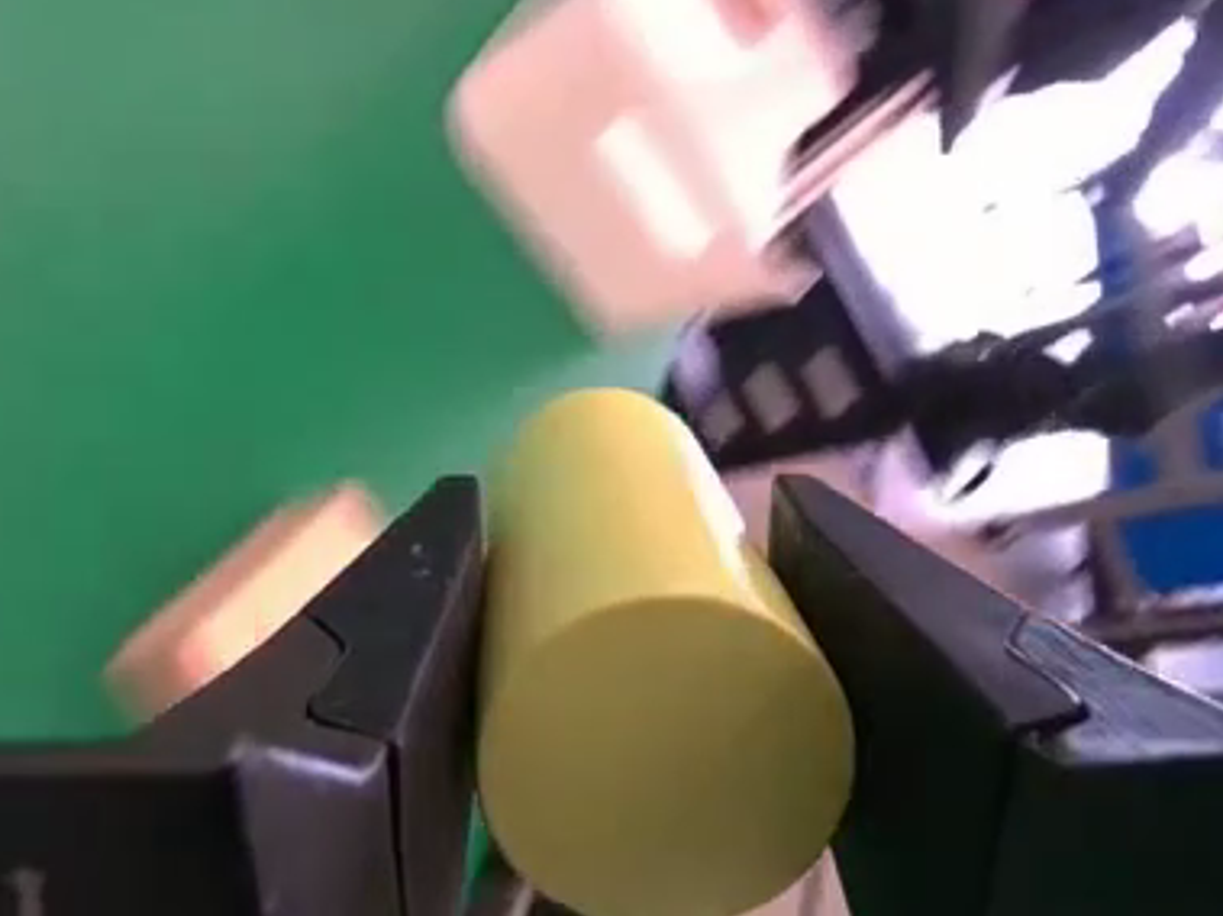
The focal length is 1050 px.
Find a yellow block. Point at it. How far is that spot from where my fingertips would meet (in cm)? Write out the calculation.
Where the fingertips would meet: at (618, 541), depth ≈ 11.0 cm
Yellow block: at (650, 656), depth ≈ 8.0 cm
Forward = object depth − fingertip depth = 8.0 − 11.0 = -3.0 cm
Right of the fingertips ≈ 0.0 cm
Down from the fingertips ≈ 0.4 cm
Total distance = √(forward² + right² + down²) = √((-3.0)² + 0.0² + 0.4²) = 3.0 cm
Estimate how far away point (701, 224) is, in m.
0.363
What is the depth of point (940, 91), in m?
0.350
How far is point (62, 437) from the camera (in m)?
0.234
